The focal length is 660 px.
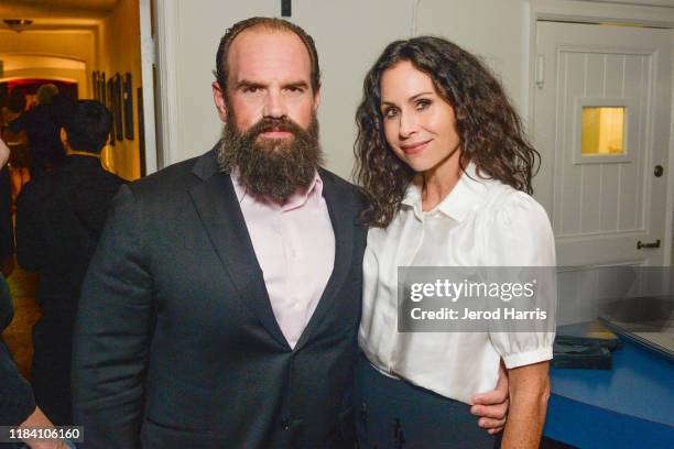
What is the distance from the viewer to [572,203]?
3645mm

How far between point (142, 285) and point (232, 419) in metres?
0.36

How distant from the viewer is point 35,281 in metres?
6.53

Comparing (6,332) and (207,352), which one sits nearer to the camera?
(207,352)

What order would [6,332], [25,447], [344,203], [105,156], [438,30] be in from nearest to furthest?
1. [25,447]
2. [344,203]
3. [438,30]
4. [6,332]
5. [105,156]

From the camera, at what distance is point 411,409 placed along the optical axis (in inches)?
57.7

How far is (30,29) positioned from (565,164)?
7.07m

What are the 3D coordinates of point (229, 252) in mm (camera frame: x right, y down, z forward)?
(-233, 61, 1425)

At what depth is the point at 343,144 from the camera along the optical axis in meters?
3.04

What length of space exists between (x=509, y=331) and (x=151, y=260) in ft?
2.53

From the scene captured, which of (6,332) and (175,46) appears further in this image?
(6,332)

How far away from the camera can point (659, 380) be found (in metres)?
1.65

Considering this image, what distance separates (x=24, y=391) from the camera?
4.14 feet

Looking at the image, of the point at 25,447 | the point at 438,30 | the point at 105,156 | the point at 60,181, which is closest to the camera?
the point at 25,447

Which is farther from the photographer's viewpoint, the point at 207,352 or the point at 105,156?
the point at 105,156

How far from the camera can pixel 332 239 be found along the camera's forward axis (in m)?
1.59

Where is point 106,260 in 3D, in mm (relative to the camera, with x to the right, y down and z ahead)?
(-496, 77, 1411)

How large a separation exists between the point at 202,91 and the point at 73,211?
2.33 feet

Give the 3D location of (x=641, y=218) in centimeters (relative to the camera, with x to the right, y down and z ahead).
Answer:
(179, -4, 385)

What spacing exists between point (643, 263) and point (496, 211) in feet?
9.58

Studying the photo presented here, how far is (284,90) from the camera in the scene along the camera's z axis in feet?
5.01

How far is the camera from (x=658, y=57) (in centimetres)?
378

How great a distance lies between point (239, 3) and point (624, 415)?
2.18 m
